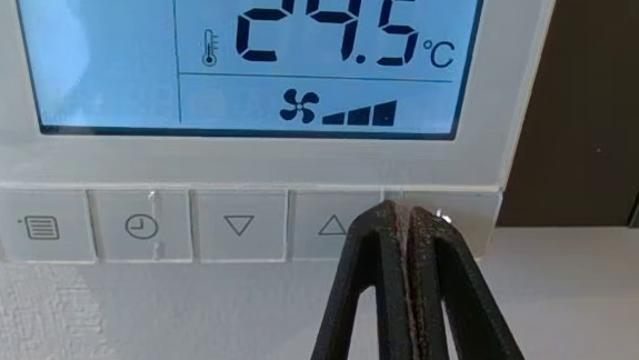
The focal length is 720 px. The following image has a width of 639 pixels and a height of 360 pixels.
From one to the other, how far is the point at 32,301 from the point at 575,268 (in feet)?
0.371

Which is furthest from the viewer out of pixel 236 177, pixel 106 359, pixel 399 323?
pixel 106 359

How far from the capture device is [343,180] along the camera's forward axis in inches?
4.70

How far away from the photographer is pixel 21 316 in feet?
0.479

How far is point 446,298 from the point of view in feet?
0.369

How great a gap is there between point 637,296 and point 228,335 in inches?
3.63

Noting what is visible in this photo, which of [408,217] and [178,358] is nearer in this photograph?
[408,217]

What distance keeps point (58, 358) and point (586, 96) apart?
118mm

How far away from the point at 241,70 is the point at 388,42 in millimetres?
22

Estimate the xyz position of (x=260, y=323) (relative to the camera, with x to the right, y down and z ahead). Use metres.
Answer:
(-0.013, 0.031, 0.153)

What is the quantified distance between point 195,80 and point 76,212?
0.030m

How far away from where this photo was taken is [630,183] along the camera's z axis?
5.25 inches

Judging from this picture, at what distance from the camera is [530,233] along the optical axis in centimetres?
14.7

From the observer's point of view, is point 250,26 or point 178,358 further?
point 178,358

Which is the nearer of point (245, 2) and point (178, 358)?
point (245, 2)

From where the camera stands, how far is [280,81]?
10.9 cm

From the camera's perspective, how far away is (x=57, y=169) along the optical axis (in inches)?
4.43

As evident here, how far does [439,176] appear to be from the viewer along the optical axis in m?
0.120

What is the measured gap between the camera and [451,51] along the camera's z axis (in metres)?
0.108

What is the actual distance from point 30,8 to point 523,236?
99 mm

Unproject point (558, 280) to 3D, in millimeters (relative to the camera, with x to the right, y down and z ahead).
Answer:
(52, 22, 154)

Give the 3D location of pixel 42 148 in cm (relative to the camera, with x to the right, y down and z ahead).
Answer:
(-4.1, -0.4, 11.0)

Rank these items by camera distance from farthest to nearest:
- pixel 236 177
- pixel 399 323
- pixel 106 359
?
pixel 106 359
pixel 236 177
pixel 399 323
